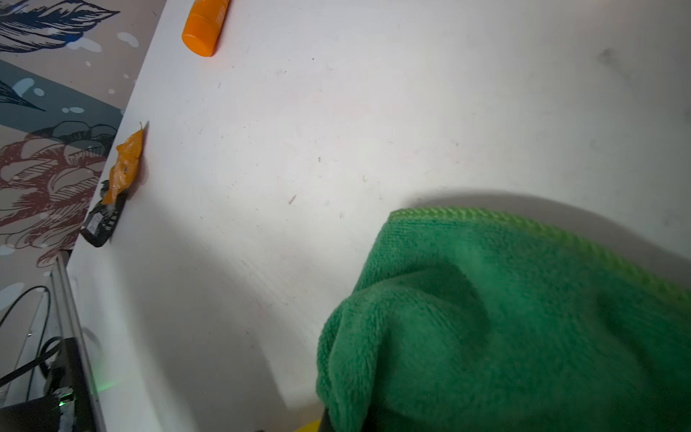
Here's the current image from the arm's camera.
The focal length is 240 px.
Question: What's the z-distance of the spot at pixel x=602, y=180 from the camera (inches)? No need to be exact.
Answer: 3 inches

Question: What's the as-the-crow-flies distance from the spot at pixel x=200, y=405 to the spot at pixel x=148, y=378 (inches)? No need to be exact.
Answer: 3 inches

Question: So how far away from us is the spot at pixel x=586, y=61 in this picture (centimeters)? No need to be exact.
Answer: 9 centimeters

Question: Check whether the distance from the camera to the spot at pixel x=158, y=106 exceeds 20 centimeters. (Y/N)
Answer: Y

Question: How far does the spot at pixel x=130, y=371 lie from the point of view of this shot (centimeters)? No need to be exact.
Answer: 23 centimeters

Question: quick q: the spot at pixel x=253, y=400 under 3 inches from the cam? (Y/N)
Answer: N

